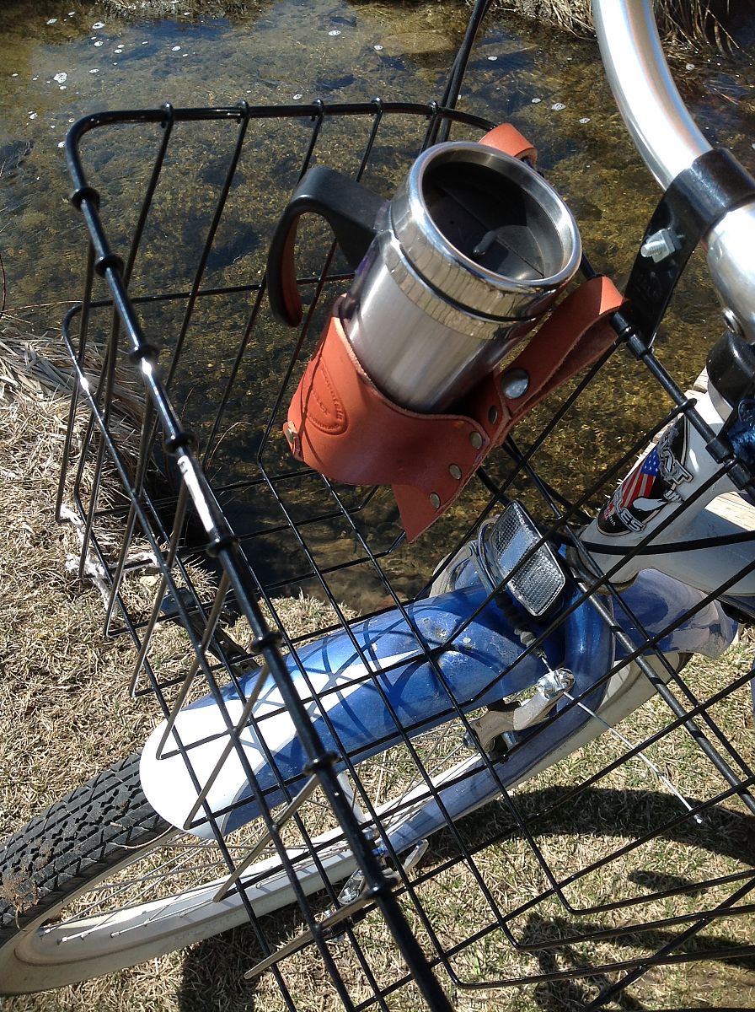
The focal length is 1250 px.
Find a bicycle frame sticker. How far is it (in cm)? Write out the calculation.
Location: (649, 485)
Edge pixels: (612, 533), (687, 424)
Apparent span = √((687 - 612)² + (533 - 424)²) = 132 px
Real span ≈ 6.8 cm
Depth = focal length · real span / apparent span = 1250 · 6.8 / 132 = 64.4 cm
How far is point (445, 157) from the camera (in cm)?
58.2
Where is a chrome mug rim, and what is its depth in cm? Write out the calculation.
Location: (465, 268)
Edge pixels: (402, 183), (560, 288)
Apparent span = √((560 - 402)² + (288 - 183)²) = 190 px
Real span ≈ 8.5 cm
Depth = focal length · real span / apparent span = 1250 · 8.5 / 190 = 55.9 cm
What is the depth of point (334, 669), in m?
0.770
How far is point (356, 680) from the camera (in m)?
0.741
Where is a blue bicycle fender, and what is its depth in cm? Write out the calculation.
Location: (409, 692)
Edge pixels: (141, 773), (715, 603)
Apparent span = √((715 - 141)² + (773 - 603)²) = 599 px
Real span ≈ 36.2 cm
Depth = focal length · real span / apparent span = 1250 · 36.2 / 599 = 75.5 cm
